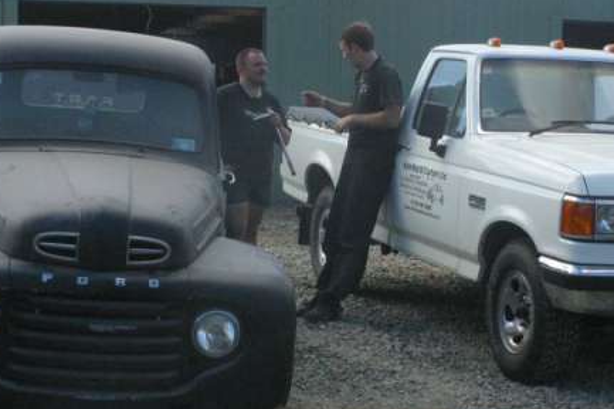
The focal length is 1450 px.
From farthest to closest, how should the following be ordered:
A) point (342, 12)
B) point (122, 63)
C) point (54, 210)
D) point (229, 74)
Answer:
point (229, 74) > point (342, 12) > point (122, 63) > point (54, 210)

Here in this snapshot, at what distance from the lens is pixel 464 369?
870cm

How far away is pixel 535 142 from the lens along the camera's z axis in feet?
29.2

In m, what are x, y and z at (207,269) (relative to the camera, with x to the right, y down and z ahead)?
(-0.45, 0.29, 6.58)

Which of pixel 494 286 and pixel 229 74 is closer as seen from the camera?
pixel 494 286

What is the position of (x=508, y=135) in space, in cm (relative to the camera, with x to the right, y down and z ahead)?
(128, -44, 920)

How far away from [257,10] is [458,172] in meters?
13.8

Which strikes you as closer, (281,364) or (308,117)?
(281,364)

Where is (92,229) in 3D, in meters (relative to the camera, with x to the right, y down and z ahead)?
(-0.93, 0.11, 6.33)

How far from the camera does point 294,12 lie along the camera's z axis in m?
21.7

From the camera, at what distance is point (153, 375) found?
6.44 meters

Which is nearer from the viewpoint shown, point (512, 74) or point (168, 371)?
point (168, 371)

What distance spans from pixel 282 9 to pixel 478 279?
43.2 feet

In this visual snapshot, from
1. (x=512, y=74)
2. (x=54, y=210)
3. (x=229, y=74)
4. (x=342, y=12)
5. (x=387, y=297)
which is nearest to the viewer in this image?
(x=54, y=210)

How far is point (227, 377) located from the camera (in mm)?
6524

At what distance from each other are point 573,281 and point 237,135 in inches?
132

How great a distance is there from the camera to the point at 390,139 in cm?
1034

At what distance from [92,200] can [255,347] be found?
3.22ft

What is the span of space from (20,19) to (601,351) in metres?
16.1

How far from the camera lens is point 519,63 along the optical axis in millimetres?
9731

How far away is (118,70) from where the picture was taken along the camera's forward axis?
7.85 metres

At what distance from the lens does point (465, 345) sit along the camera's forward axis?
9526 millimetres

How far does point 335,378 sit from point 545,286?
4.31 ft
